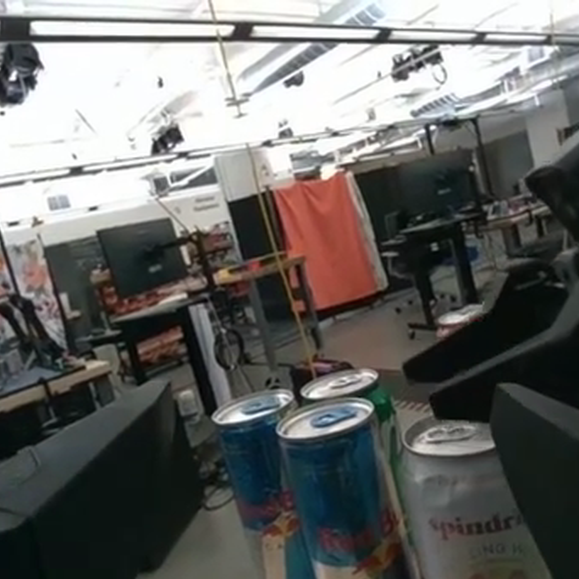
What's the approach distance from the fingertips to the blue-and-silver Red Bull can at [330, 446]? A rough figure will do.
13 cm

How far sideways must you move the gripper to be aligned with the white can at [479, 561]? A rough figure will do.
right by 7 cm

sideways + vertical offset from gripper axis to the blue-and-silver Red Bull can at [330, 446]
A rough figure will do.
right by 1 cm, down by 10 cm

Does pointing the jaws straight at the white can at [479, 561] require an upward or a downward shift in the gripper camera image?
down

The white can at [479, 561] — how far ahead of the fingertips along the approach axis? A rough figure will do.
8 cm

